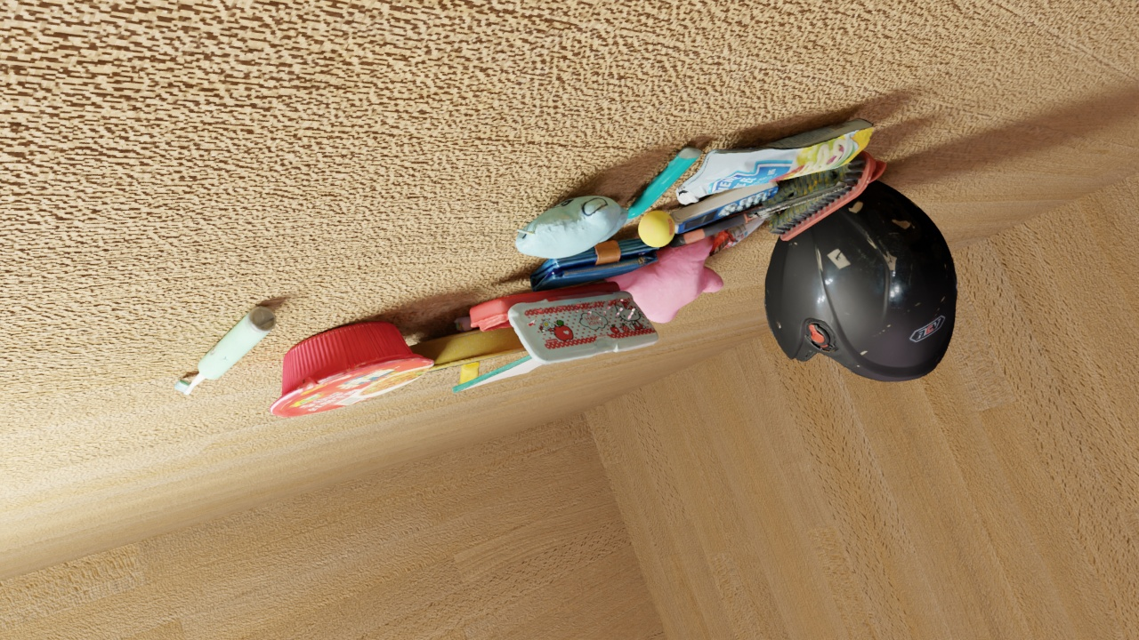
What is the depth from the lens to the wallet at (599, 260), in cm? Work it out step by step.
Edges: (530, 286), (656, 248)
Physical size across the line of sight ≈ 15.4 cm
Size in pixels = √((656 - 530)² + (286 - 248)²) = 132 px
Focal length ≈ 820 px
Depth = focal length · physical size / size in pixels = 820 · 15.4 / 132 = 95.7 cm
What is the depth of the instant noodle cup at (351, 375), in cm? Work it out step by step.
Edges: (271, 412), (428, 359)
Physical size across the line of sight ≈ 19.6 cm
Size in pixels = √((428 - 271)² + (412 - 359)²) = 166 px
Depth = focal length · physical size / size in pixels = 820 · 19.6 / 166 = 96.8 cm
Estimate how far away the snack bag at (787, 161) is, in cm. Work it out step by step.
Edges: (680, 185), (871, 138)
Physical size across the line of sight ≈ 19.6 cm
Size in pixels = √((871 - 680)² + (185 - 138)²) = 197 px
Depth = focal length · physical size / size in pixels = 820 · 19.6 / 197 = 81.6 cm
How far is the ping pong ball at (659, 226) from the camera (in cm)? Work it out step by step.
Edges: (637, 228), (675, 228)
Physical size across the line of sight ≈ 4.2 cm
Size in pixels = 675 - 637 = 38 px
Depth = focal length · physical size / size in pixels = 820 · 4.2 / 38 = 90.6 cm
